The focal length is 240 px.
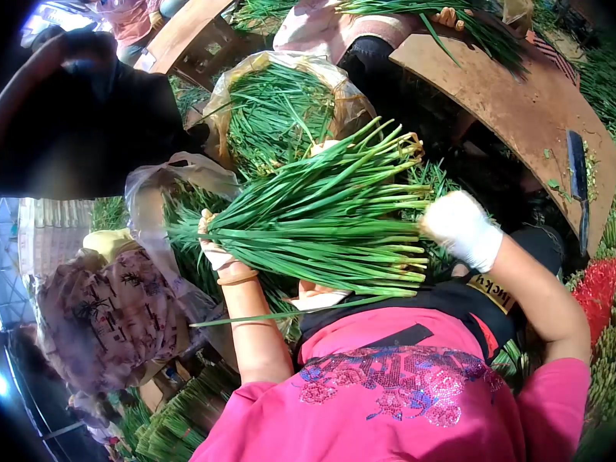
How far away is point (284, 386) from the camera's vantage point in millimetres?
204

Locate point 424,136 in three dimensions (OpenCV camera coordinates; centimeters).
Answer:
(43.2, -35.8, 76.1)

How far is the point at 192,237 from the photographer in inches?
16.80

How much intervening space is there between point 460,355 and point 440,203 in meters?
0.199

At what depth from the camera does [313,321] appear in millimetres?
409

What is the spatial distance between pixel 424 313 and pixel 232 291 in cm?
31.6

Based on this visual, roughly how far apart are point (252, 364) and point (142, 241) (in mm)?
475

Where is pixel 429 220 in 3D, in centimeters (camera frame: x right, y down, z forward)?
(16.9, -1.5, 29.9)

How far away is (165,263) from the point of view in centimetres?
61.1

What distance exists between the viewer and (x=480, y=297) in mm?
342

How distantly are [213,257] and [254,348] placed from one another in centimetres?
17.1

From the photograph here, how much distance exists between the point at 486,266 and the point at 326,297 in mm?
265

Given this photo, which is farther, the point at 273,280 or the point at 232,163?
the point at 232,163

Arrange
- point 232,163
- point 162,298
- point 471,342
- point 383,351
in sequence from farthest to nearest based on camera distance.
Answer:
point 232,163
point 162,298
point 471,342
point 383,351

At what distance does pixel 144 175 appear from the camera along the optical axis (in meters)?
0.462

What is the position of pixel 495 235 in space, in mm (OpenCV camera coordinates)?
(259, 6, 252)

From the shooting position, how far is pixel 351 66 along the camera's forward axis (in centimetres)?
80.6

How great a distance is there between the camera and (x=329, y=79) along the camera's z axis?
0.461 meters

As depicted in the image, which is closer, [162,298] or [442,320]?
[442,320]

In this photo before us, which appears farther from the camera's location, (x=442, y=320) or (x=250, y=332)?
(x=250, y=332)

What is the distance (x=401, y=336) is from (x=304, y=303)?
0.690 ft

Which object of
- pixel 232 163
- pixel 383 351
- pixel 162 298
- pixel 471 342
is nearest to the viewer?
pixel 383 351

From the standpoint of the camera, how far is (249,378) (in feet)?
1.020
